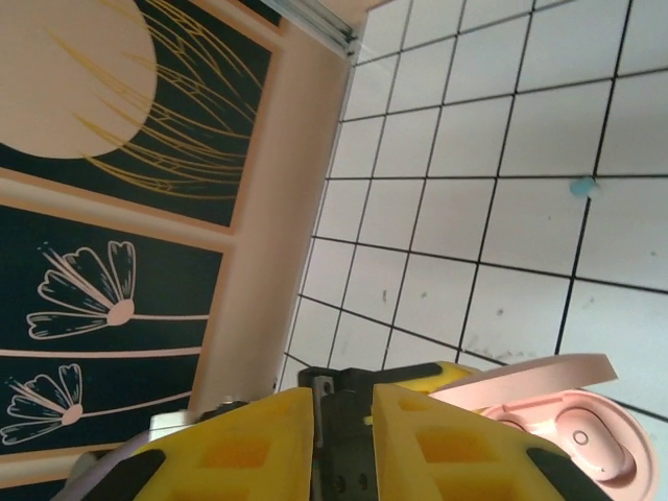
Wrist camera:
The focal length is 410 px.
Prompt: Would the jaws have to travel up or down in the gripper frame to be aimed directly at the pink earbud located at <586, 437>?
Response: Down

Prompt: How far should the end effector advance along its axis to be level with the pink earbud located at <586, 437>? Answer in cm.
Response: Roughly 2.5 cm

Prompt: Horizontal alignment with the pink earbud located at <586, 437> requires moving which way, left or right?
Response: Right

